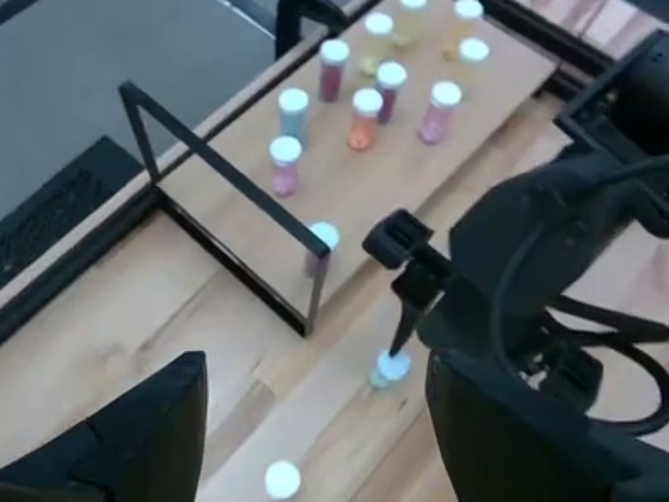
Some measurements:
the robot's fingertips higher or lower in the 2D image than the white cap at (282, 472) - higher
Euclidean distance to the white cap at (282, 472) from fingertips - 33 cm
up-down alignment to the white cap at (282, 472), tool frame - down: 22 cm
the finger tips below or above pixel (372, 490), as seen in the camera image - above
